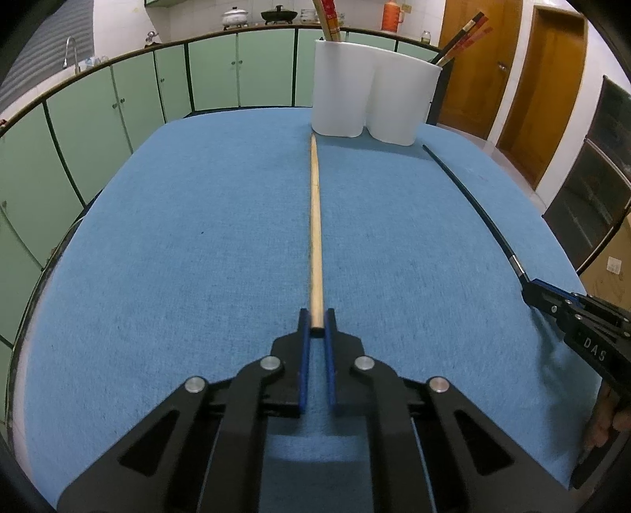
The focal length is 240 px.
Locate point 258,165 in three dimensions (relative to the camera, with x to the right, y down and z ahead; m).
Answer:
(-0.057, -0.090, 0.219)

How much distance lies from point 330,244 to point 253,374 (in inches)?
4.19

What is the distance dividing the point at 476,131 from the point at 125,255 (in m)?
3.089

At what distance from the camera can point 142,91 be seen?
0.981 metres

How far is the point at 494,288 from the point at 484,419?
0.441 feet

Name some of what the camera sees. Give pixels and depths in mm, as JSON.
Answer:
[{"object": "wooden chopstick", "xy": [316, 221], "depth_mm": 170}, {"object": "blue table", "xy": [178, 237], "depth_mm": 157}, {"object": "white holder", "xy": [367, 91], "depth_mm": 226}]

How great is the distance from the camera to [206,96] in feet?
5.232

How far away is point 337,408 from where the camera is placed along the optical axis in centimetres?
6.3

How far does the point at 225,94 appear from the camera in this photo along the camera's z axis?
159.5 cm

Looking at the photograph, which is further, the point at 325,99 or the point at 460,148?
the point at 460,148

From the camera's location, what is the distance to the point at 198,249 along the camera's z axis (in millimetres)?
151

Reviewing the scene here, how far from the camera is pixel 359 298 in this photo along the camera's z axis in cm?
13.6

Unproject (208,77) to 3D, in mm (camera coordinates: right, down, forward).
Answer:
(-902, -1510, 1452)

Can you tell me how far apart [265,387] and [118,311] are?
0.122 meters

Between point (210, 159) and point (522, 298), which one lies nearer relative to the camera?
point (522, 298)

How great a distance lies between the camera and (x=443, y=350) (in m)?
0.117

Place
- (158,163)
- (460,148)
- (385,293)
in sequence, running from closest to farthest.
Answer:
(385,293), (158,163), (460,148)

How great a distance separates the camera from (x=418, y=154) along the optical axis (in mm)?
267
